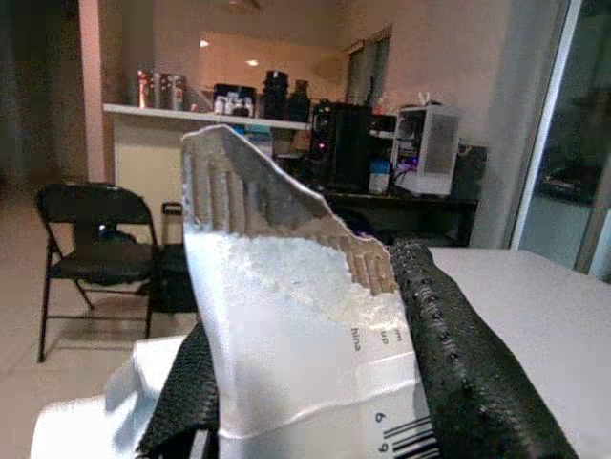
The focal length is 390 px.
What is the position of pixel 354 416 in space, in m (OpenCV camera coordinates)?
(0.008, 0.032, 0.064)

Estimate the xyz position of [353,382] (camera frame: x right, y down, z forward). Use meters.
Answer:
(0.009, 0.027, 0.066)

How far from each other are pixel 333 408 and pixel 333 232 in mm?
32

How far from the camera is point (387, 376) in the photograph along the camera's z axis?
68 millimetres

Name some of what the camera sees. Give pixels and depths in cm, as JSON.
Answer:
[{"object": "torn white padded mailer", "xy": [285, 316], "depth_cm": 6.5}]

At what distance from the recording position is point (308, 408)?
0.063 metres

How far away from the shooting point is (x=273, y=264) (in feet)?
0.219

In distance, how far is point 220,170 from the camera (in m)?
0.068

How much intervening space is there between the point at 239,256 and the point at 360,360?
0.028 metres

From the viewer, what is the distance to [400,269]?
3.18 inches

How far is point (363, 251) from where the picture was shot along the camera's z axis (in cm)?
7.9

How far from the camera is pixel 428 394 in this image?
0.213ft

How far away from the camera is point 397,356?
0.230 feet
